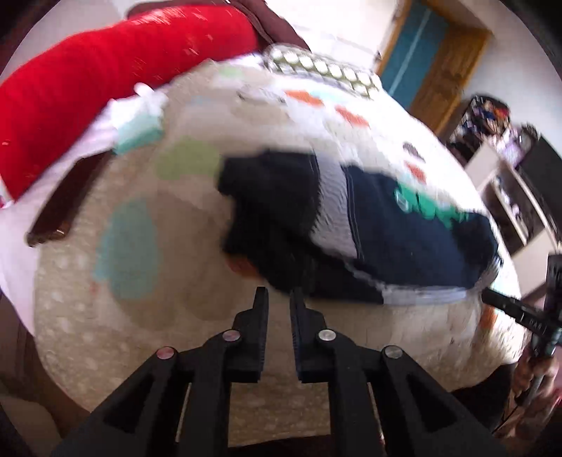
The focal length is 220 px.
point 142,190 observed depth:
180 millimetres.
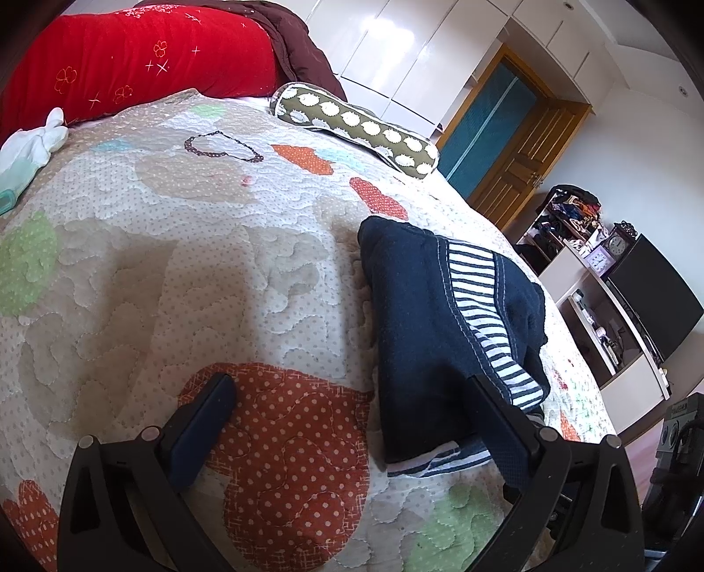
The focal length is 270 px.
point 472,181 observed depth:
2881 millimetres.
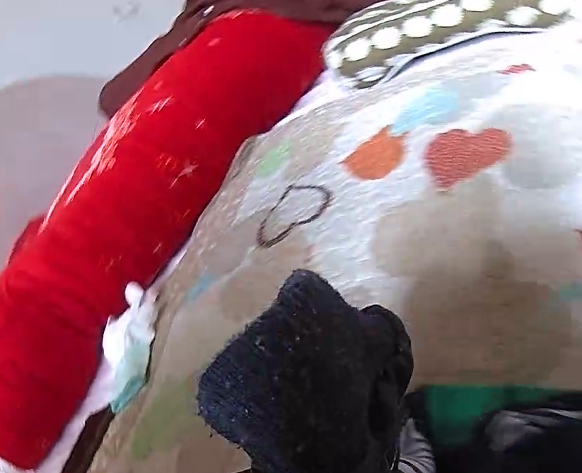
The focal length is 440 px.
point 56,182 observed depth:
1498 millimetres.
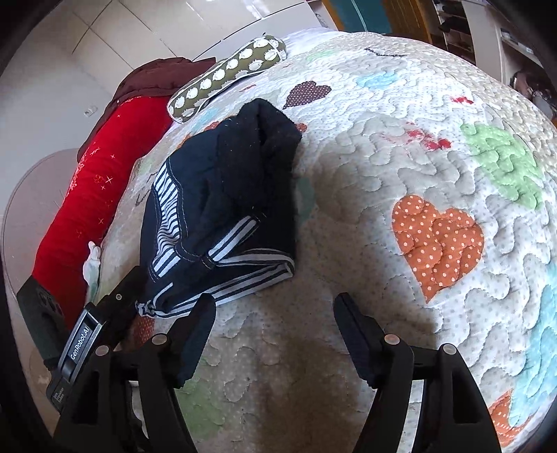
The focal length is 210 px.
point 299,140 observed depth:
145 millimetres.
